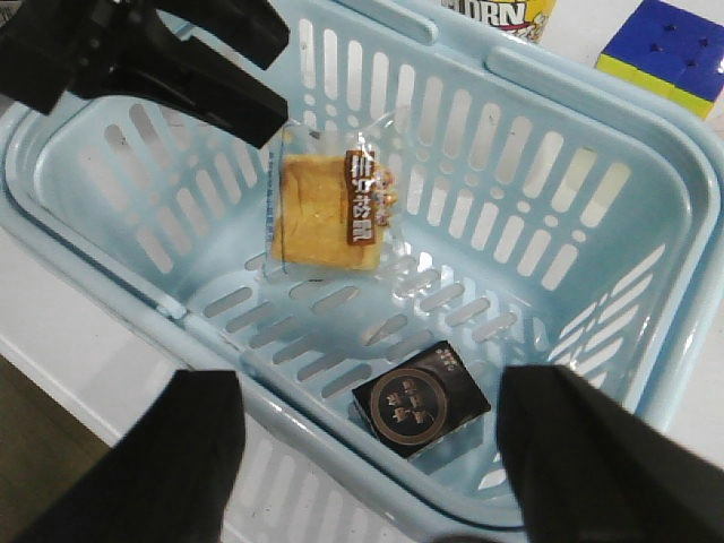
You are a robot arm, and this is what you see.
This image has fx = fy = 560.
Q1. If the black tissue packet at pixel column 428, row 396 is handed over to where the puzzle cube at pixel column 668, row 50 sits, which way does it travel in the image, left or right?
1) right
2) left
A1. 1)

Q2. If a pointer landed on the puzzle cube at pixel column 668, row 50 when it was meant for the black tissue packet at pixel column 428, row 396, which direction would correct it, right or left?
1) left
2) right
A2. 1)

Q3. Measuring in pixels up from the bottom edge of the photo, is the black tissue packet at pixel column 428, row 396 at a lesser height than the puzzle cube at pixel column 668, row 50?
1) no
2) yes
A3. 2)

